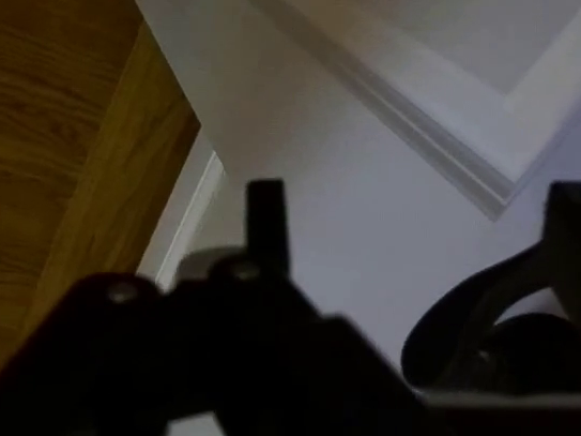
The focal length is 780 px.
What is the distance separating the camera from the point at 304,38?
58.5cm

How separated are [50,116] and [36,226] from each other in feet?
0.604

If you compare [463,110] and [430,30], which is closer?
[463,110]

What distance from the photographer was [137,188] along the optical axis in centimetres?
123.5

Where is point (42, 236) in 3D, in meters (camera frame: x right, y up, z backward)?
(-0.387, -0.027, -1.222)

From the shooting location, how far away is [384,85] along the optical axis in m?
0.465

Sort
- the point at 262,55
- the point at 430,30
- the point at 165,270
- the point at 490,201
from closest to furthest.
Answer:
the point at 490,201, the point at 430,30, the point at 262,55, the point at 165,270

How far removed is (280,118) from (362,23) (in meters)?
0.089

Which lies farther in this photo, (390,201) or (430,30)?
(430,30)

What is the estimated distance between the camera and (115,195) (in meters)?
1.228

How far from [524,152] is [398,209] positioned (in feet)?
0.265

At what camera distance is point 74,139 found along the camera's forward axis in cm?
116.4

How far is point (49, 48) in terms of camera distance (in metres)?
1.087

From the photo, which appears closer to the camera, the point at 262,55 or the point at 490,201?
the point at 490,201

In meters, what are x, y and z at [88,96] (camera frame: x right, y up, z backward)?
(-0.297, 0.178, -1.139)

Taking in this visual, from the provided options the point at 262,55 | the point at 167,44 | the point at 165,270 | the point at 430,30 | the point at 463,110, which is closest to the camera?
the point at 463,110

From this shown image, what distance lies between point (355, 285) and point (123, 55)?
815mm

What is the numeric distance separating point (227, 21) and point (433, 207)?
1.374 feet

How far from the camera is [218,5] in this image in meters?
0.776

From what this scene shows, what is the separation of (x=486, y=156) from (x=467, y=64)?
2.71 inches

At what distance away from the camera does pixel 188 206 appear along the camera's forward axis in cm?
117.4

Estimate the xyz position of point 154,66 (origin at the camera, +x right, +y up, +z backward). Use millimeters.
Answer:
(-202, 224, -1147)

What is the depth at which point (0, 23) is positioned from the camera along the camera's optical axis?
41.31 inches
